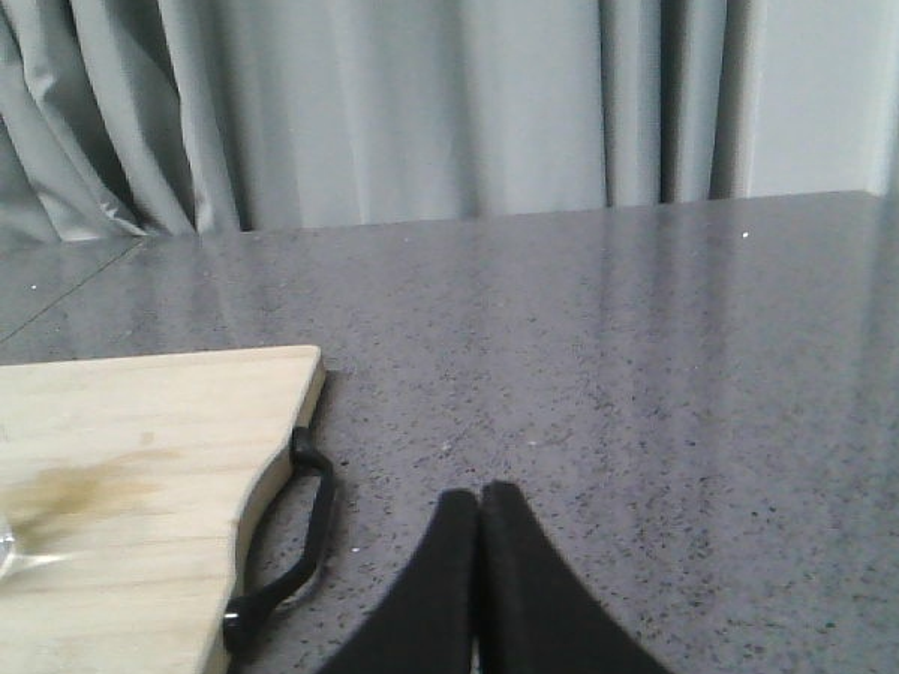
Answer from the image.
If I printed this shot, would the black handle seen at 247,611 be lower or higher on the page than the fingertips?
lower
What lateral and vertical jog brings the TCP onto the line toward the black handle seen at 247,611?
left 0.070 meters and down 0.082 meters
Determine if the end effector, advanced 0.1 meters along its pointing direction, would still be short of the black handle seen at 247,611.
no
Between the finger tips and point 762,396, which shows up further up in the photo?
point 762,396
